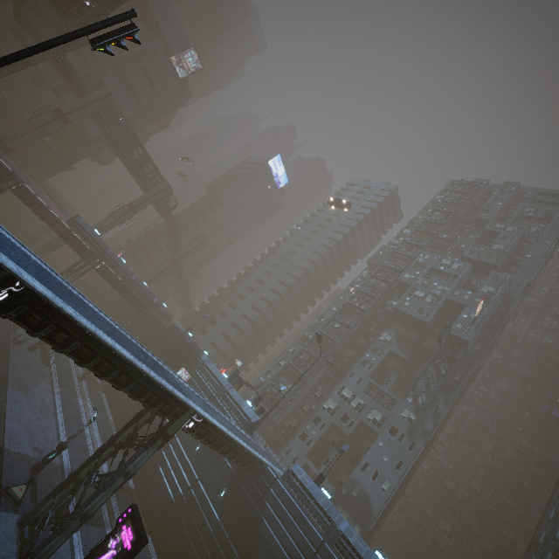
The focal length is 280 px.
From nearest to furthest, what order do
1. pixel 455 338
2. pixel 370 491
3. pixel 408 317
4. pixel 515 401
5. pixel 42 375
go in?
pixel 42 375 < pixel 370 491 < pixel 455 338 < pixel 408 317 < pixel 515 401

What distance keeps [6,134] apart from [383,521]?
244ft

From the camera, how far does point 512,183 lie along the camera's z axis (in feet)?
206

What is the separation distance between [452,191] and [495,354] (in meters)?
38.9

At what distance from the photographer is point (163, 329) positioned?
1854 inches

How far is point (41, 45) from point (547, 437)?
8072cm

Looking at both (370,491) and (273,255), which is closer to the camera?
(370,491)

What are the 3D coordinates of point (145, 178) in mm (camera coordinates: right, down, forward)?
(-26338, -19818, 54906)

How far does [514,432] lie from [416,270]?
36.2 metres

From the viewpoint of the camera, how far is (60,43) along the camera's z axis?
11.6 m

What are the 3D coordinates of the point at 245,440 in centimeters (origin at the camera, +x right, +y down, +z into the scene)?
(-316, 1513, 2625)

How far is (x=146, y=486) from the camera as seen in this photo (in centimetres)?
2998

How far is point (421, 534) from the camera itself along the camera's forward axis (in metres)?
47.0

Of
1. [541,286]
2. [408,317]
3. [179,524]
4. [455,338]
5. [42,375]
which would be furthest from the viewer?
[541,286]

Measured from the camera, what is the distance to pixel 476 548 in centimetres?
4481

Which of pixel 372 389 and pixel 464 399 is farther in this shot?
pixel 464 399

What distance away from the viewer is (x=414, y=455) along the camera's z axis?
3569 cm

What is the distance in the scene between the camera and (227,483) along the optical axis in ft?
90.5

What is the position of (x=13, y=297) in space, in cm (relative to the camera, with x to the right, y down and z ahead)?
(-1050, 71, 1103)

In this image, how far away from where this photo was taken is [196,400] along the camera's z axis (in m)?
20.5

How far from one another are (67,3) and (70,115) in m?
14.3

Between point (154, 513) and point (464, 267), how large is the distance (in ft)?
185

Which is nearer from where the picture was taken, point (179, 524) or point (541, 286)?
point (179, 524)
